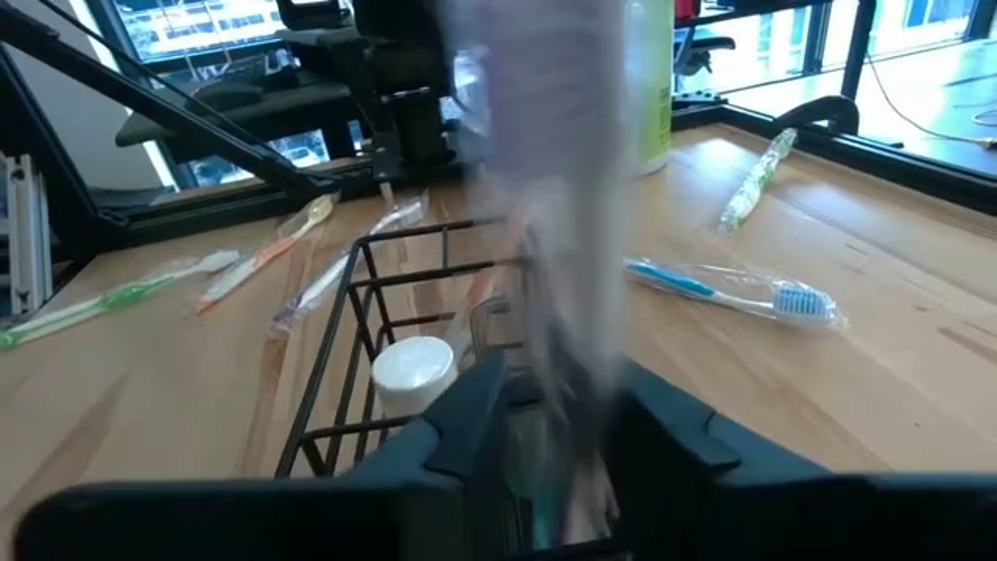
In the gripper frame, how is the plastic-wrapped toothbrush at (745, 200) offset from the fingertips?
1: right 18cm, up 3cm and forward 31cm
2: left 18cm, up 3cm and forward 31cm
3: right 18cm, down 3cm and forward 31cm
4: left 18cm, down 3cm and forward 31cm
3

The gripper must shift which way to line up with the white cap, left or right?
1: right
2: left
2

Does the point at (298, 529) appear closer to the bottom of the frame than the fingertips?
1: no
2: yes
2

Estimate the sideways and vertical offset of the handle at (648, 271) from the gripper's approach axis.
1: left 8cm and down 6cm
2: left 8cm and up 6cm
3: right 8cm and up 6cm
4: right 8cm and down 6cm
4

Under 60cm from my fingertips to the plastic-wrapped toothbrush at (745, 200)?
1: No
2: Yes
2

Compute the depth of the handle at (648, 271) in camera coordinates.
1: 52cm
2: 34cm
2

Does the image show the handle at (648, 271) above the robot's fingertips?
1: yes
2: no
1

